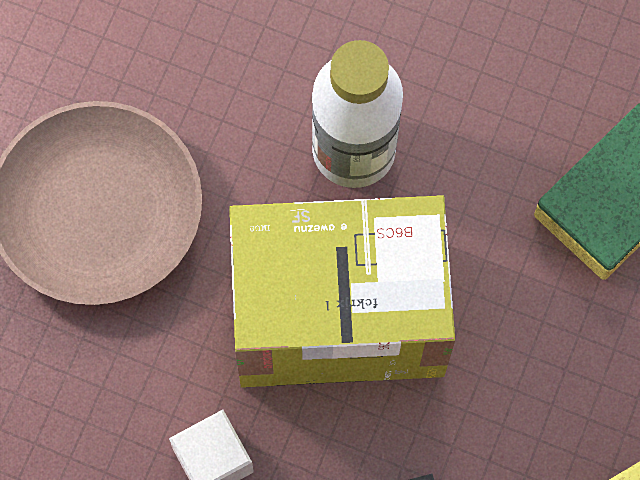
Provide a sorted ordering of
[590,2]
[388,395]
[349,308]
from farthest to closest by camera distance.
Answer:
[590,2]
[388,395]
[349,308]

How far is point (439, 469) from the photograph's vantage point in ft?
3.392

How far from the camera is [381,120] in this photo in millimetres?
997

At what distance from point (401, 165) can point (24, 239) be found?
21.7 cm

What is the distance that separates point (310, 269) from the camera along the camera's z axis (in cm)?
98.0

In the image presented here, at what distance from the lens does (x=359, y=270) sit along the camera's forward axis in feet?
3.214

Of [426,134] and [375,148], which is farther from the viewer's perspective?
[426,134]

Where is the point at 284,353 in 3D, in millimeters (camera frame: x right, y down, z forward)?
(-18, 58, 976)

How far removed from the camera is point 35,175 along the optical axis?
1.075 m

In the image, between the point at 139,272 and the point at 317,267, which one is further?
the point at 139,272

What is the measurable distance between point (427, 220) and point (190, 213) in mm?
146

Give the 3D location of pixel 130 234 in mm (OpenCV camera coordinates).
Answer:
(-106, -3, 1068)

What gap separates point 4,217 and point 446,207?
0.248 meters

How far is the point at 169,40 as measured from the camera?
3.633 ft

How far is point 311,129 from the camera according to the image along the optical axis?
3.581ft

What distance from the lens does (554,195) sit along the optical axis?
105.4 centimetres

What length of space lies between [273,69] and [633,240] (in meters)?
0.230
